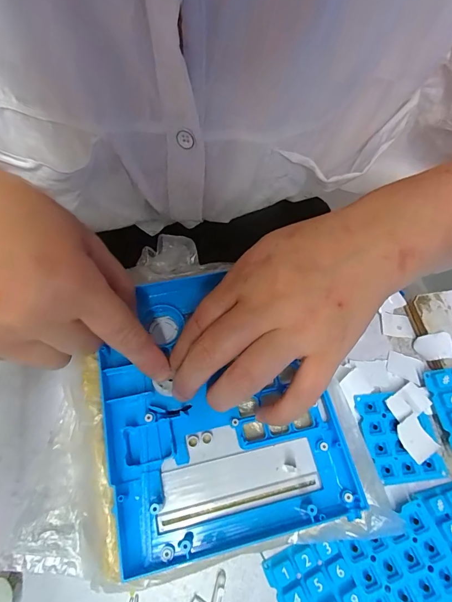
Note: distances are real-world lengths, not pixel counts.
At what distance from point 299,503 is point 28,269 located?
18.5cm

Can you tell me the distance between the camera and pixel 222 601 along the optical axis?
19.4cm

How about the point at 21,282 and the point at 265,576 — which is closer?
the point at 21,282

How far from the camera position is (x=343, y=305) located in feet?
0.590

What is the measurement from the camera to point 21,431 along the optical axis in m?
0.232

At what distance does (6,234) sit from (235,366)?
0.399 ft

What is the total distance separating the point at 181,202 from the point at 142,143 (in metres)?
0.047

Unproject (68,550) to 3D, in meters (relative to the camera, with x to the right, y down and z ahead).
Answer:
(-0.089, 0.141, 0.190)

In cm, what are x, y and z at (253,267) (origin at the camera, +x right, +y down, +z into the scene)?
(1.5, -1.8, 18.7)

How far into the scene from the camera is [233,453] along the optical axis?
0.677ft

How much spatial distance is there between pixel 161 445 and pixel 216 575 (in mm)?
85

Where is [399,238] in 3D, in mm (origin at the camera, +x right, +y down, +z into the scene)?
(95, -34, 189)

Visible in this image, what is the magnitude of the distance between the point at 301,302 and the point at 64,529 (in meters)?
0.186

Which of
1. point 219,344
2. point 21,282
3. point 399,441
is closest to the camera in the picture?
point 21,282

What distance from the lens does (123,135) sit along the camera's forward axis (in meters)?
0.202

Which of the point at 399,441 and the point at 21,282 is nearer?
the point at 21,282

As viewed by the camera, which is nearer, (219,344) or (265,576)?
(219,344)

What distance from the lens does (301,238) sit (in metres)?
0.195

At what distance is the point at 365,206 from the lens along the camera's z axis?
0.203 m

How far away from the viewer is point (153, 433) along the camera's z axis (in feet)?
0.672

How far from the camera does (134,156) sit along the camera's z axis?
0.212 metres

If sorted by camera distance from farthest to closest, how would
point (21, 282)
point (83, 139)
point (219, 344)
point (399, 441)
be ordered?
1. point (399, 441)
2. point (83, 139)
3. point (219, 344)
4. point (21, 282)

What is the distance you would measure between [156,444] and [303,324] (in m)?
0.112
